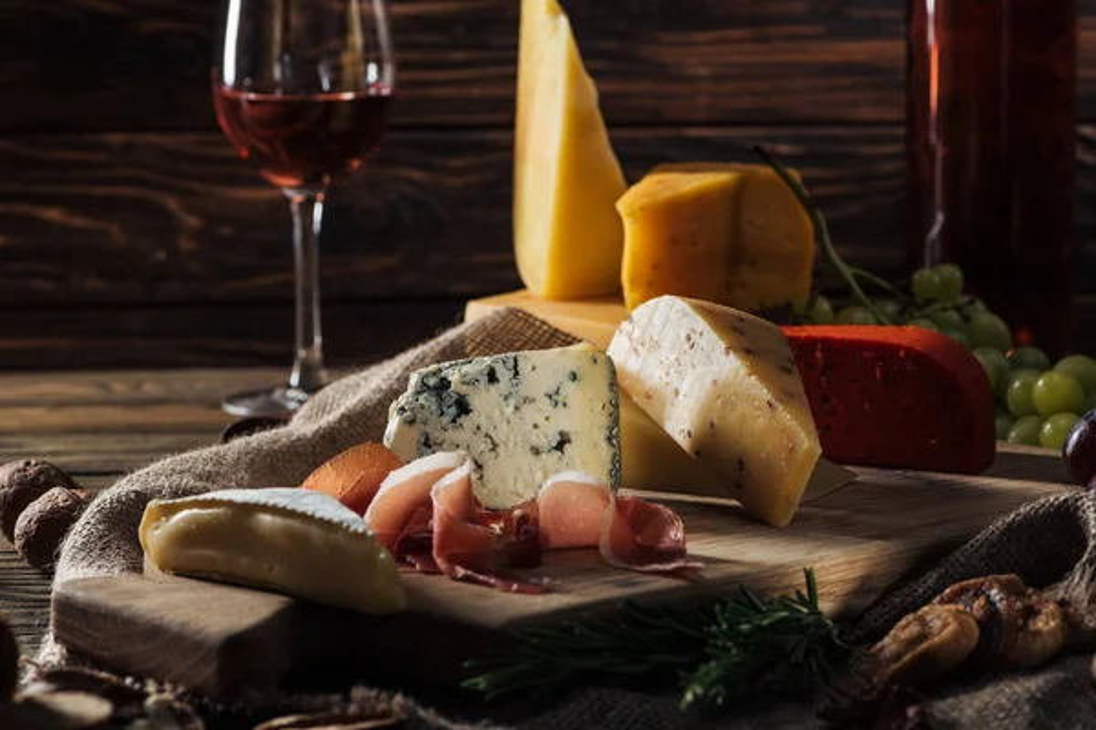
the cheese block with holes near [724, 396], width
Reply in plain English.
A gripper closing on the cheese block with holes near [724, 396] needs an opening of about 6.2 centimeters.

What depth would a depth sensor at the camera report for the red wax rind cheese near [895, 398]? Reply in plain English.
The range from the camera to the red wax rind cheese near [895, 398] is 119.3 centimeters.

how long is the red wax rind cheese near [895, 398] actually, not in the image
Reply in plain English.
Based on the photo, the length of the red wax rind cheese near [895, 398] is estimated at 10.6 centimeters.

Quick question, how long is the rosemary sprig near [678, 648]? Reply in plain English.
At its longest, the rosemary sprig near [678, 648] measures roughly 13.2 centimeters.

